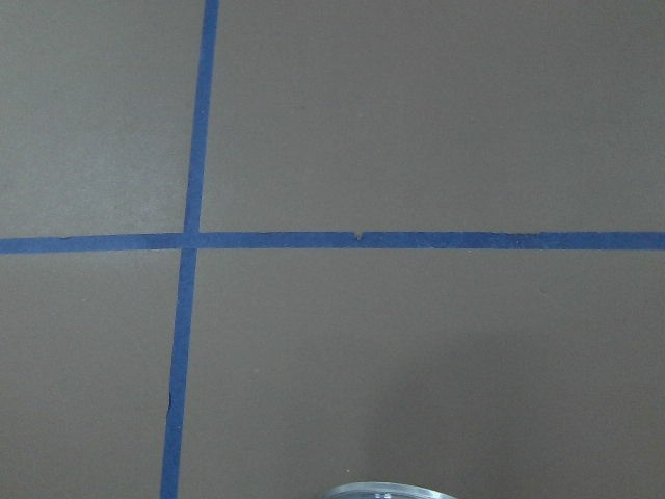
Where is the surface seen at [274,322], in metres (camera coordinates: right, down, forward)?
(-0.033, 0.041, 0.277)

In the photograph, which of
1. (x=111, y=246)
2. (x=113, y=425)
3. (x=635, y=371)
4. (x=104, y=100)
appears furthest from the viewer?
(x=104, y=100)

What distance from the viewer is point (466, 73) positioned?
0.29 meters

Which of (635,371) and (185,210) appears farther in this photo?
(185,210)

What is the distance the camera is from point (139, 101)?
31.6 centimetres

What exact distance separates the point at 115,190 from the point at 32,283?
0.253 ft

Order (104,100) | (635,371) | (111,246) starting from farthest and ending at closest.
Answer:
(104,100) → (111,246) → (635,371)

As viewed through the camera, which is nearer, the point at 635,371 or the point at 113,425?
the point at 635,371

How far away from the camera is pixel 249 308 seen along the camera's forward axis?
280mm

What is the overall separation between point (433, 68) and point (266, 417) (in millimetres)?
228

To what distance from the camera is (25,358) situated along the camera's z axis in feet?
0.96

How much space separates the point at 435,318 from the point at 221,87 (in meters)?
0.20

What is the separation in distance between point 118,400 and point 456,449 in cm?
19.1

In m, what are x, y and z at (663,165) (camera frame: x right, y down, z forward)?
(0.183, -0.047, 0.266)

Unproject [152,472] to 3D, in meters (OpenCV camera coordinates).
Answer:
(-0.101, 0.124, 0.269)

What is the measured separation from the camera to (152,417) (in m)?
0.28

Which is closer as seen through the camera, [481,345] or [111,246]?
[481,345]

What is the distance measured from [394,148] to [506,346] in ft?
0.42

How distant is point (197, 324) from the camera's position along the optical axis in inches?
11.11

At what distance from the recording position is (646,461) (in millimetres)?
239

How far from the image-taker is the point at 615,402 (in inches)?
9.69

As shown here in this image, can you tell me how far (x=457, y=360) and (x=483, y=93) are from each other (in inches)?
6.19

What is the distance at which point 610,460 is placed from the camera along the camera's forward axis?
0.792ft
